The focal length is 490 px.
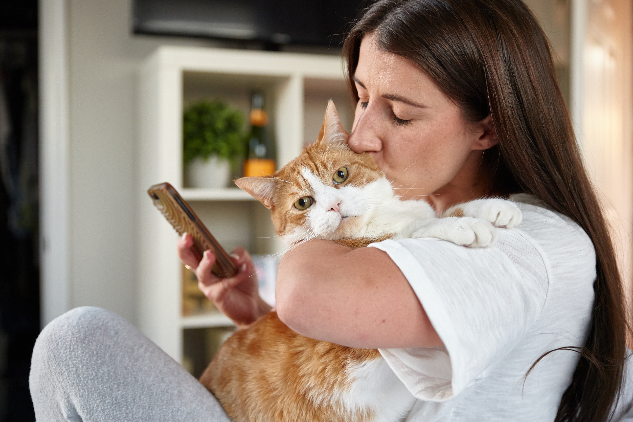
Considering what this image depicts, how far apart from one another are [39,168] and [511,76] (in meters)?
2.33

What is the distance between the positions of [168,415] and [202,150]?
149 cm

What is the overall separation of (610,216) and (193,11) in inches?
86.7

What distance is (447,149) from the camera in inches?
36.4

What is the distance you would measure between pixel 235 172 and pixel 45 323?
1141 mm

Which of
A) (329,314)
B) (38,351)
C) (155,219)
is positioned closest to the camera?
(329,314)

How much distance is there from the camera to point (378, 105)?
89 cm

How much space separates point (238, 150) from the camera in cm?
222

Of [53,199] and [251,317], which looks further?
[53,199]

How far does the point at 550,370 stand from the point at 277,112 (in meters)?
1.83

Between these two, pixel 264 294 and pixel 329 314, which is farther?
pixel 264 294

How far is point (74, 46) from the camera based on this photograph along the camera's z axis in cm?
230

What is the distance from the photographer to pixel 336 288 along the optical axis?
0.57m

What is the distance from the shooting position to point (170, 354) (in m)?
2.06

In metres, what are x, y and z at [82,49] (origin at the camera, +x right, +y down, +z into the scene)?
(-1.11, -0.77, 2.31)

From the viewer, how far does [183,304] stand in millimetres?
2182

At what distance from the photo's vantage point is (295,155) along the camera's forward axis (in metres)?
2.24

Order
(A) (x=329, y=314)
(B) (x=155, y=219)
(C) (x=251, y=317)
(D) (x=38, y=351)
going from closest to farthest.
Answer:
(A) (x=329, y=314) → (D) (x=38, y=351) → (C) (x=251, y=317) → (B) (x=155, y=219)

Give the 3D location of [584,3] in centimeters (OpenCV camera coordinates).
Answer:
(131, -102, 239)

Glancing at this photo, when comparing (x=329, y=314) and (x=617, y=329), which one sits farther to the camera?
(x=617, y=329)

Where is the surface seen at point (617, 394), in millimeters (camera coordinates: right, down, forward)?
(549, 335, 890)

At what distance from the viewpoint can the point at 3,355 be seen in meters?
2.57

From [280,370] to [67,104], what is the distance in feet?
6.44
